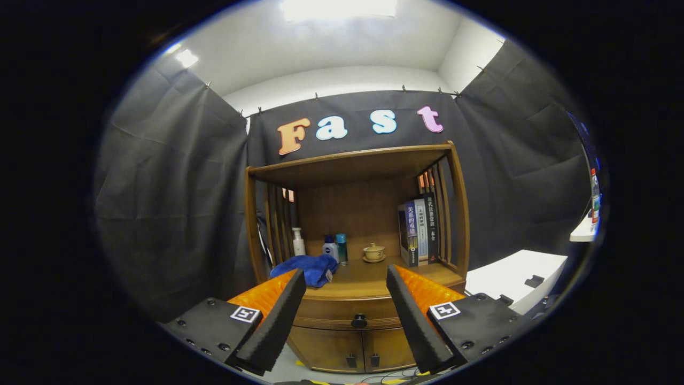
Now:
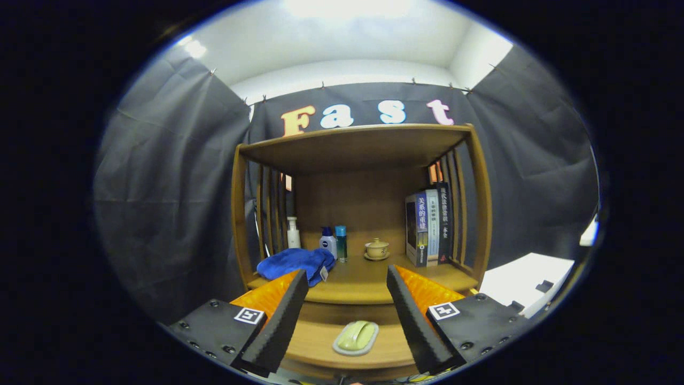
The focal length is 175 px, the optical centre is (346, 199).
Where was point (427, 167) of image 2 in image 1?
[416, 176]
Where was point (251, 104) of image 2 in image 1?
[247, 116]
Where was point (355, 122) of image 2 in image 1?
[348, 133]
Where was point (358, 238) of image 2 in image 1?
[357, 244]
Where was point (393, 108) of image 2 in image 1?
[384, 118]
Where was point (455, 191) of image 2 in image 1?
[439, 199]
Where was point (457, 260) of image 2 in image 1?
[445, 259]
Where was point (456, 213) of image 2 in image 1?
[441, 218]
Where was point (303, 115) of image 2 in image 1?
[299, 127]
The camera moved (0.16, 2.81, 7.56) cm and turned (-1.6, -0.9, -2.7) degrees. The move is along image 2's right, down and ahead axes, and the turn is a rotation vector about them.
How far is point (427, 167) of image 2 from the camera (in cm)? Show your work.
Match in image 1: (416, 176)
Lens distortion: too large to triangulate
Depth ~ 64.6 cm
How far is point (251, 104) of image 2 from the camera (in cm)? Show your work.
Match in image 1: (247, 116)
Lens distortion: too large to triangulate
Depth ~ 130.3 cm
